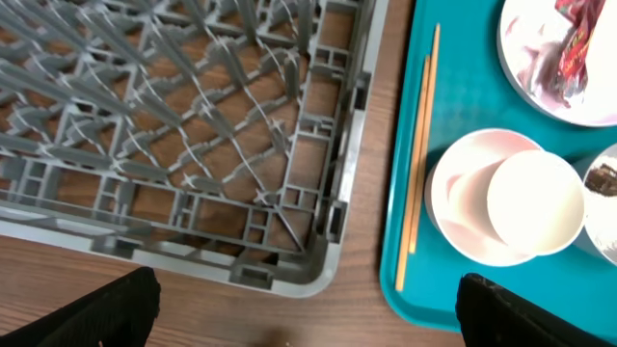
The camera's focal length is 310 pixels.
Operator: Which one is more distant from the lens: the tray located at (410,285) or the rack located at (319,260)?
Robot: tray
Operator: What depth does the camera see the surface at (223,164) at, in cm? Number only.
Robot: 31.1
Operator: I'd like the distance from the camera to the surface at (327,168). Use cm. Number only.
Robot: 30.0
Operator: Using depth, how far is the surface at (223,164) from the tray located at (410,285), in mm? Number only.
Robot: 221
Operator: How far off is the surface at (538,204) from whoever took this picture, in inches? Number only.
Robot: 9.1
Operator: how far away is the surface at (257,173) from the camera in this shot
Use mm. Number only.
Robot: 308
